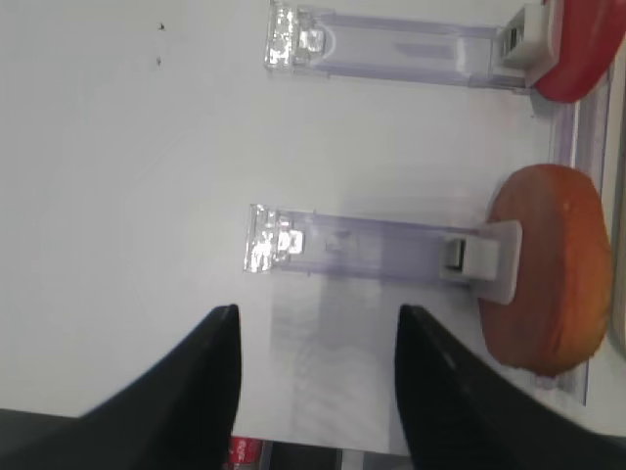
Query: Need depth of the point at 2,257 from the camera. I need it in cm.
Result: Somewhere near 27.2 centimeters.
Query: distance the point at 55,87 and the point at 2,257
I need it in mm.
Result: Roughly 100 millimeters in a straight line.
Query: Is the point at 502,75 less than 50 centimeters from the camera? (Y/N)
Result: Y
